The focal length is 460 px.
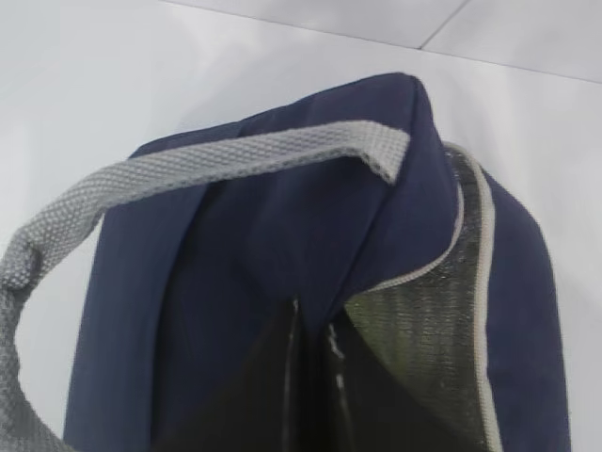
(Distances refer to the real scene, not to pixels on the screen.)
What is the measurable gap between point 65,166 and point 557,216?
1.572ft

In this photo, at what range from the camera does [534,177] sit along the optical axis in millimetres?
512

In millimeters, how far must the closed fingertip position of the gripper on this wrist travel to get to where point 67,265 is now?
249

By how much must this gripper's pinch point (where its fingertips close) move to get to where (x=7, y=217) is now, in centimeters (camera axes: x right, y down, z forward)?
(-19.6, -2.8, 18.8)

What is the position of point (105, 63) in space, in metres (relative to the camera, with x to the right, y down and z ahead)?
(-0.155, -0.117, 0.370)

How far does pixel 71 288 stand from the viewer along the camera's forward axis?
1.014 ft

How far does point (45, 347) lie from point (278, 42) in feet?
1.05

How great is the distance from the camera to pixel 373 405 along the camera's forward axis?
0.237 feet

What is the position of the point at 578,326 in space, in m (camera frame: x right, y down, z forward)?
(0.278, 0.115, 0.467)

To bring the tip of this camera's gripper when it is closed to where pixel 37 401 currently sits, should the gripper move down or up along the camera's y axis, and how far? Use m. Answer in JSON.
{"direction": "down", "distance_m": 0.084}

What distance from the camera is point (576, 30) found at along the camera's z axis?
48.6 centimetres

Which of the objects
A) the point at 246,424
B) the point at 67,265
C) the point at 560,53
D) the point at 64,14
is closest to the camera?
the point at 246,424

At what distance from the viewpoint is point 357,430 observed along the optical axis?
6.5cm

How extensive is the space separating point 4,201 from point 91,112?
89mm

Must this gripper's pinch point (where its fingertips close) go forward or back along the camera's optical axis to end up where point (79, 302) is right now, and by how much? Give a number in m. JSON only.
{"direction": "forward", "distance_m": 0.188}

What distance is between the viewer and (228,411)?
0.229ft

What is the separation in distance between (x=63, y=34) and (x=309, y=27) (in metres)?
0.22

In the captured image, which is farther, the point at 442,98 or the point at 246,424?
the point at 442,98

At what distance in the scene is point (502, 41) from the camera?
0.50m

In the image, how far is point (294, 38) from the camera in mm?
451

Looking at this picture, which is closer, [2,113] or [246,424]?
[246,424]

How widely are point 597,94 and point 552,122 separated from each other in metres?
0.11

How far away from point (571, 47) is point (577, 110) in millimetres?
93

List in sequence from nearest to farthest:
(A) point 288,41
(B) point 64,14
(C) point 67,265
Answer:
(C) point 67,265 < (B) point 64,14 < (A) point 288,41

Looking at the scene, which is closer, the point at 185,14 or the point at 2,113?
the point at 2,113

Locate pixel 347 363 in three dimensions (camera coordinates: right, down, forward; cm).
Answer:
(0.9, 2.8, 8.5)

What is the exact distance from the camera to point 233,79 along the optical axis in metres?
0.41
